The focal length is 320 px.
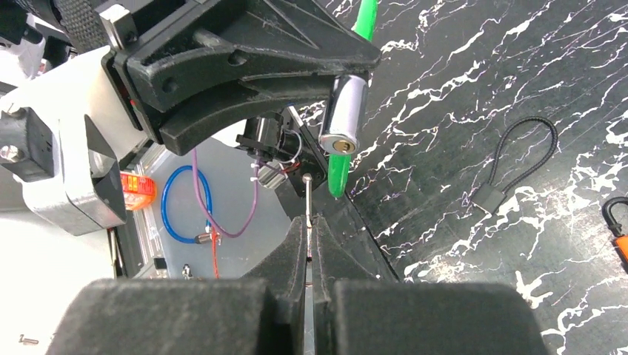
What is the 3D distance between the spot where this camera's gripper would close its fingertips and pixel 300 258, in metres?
0.06

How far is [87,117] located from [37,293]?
241.6 centimetres

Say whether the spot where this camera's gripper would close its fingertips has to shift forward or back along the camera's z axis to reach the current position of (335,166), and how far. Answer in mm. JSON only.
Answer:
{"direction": "forward", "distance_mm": 70}

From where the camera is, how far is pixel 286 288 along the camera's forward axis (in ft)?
0.23

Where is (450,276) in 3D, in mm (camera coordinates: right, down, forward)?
(187, 132, 438)

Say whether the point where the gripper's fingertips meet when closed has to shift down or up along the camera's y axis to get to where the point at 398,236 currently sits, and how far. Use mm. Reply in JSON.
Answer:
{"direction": "down", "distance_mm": 67}

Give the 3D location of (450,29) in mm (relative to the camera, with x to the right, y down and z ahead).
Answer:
(213, -237, 498)

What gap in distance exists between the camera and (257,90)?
7.10 inches

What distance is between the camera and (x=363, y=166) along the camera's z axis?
1.779 feet

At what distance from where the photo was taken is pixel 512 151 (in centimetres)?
42.3

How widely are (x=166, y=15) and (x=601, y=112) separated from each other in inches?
18.56

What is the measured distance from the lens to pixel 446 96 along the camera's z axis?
48.5 cm

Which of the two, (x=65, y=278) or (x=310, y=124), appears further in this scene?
(x=65, y=278)

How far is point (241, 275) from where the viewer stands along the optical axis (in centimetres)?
65.2

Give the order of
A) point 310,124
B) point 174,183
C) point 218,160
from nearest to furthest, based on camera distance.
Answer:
point 310,124
point 218,160
point 174,183

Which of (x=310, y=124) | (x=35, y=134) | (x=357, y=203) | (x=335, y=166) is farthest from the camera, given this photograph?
(x=310, y=124)

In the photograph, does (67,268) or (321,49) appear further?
(67,268)

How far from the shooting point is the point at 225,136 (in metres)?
0.50

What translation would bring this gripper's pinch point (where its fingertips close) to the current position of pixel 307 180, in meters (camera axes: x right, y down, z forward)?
(-0.004, -0.018, 0.432)

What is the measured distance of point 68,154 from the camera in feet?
0.41

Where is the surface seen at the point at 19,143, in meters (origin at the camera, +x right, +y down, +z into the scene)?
(-0.104, -0.013, 0.112)

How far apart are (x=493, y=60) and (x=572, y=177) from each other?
0.630 ft

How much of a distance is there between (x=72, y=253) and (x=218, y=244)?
6.825 feet

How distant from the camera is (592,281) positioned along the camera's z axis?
1.173 ft

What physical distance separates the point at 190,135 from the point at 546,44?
0.48 meters

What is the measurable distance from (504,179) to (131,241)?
8.364 feet

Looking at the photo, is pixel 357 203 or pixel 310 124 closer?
pixel 357 203
